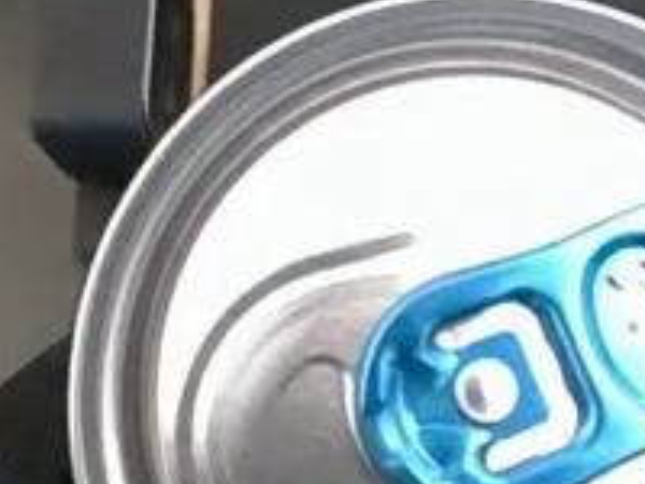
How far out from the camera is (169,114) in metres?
0.23

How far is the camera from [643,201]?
2.50 inches

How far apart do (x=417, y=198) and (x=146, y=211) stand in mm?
17

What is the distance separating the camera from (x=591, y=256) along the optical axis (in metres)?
0.06

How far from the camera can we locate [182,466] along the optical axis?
63mm

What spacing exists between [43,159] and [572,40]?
3.694ft

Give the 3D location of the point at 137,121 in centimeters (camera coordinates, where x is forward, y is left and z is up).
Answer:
(20.7, 3.7, 2.4)

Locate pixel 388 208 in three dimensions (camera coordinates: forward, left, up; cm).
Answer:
(6.4, -0.4, 0.2)

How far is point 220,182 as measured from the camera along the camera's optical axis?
0.06 m

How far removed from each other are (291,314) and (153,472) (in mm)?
12

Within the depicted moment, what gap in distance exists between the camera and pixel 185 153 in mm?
65

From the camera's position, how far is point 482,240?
63mm

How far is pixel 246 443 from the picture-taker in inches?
2.46

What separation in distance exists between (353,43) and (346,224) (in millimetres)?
11

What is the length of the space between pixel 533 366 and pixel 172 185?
2.4 centimetres

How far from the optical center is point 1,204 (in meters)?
1.13

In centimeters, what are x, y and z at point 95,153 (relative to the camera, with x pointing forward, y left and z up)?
(22.1, 4.8, 1.9)

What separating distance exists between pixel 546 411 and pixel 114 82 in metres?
0.16
